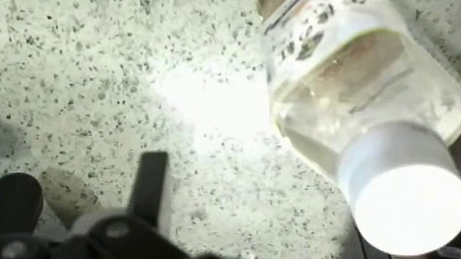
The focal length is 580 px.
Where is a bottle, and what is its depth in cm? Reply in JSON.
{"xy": [367, 95], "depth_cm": 20.5}
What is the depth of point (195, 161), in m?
0.400
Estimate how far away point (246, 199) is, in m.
0.413
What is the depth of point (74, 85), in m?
0.376
